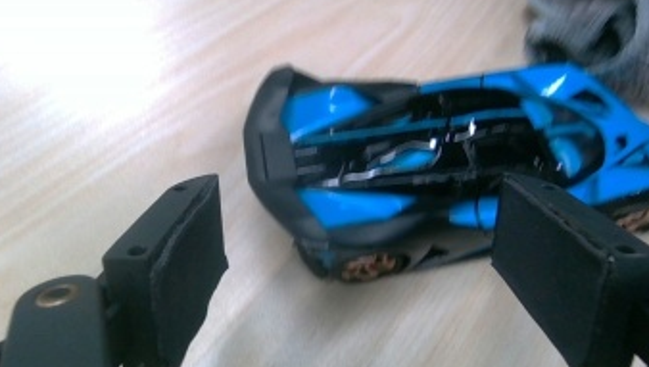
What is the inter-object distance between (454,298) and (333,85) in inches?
3.15

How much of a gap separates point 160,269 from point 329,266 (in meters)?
0.06

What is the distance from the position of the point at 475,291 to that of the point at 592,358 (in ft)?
0.24

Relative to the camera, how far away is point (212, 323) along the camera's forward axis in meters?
0.12

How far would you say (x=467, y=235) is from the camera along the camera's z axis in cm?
12.3

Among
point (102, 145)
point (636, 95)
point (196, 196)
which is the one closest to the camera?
point (196, 196)

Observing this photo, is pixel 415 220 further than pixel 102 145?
No

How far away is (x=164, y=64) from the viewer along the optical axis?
7.39 inches

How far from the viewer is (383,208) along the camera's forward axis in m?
0.12

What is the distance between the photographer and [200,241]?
87 mm

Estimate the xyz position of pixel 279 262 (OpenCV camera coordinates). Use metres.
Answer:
(-0.015, 0.026, 0.137)

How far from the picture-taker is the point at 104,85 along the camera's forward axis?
0.18m

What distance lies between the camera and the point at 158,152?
159 millimetres

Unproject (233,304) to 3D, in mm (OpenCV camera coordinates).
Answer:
(-28, 37, 129)

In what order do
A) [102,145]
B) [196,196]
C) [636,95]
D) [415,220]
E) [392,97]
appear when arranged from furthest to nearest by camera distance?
[636,95], [102,145], [392,97], [415,220], [196,196]

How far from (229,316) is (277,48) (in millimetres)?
127

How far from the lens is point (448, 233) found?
121 mm

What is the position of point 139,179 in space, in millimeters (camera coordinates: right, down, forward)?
(-68, -1, 152)

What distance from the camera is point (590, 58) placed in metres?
0.18

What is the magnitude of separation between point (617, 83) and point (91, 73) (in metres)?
0.23

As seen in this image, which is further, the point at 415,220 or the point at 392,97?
the point at 392,97

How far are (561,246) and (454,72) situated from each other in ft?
0.47

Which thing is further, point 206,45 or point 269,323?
point 206,45
